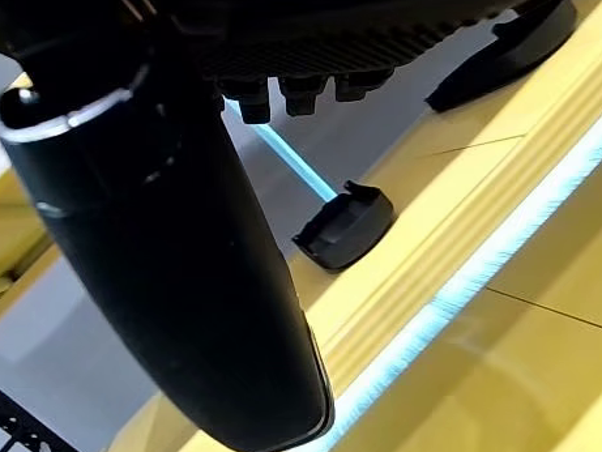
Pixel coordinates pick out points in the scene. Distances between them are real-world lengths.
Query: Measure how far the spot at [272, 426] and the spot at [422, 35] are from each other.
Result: 8.4 cm
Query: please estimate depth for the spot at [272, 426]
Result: 9.0 cm
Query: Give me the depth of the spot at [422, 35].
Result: 6.5 cm
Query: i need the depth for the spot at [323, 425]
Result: 10.1 cm
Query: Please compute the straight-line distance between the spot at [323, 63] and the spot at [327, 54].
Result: 0.4 cm
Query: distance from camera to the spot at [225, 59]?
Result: 7.0 cm
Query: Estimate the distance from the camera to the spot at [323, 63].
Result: 7.4 cm
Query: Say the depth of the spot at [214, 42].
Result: 6.3 cm
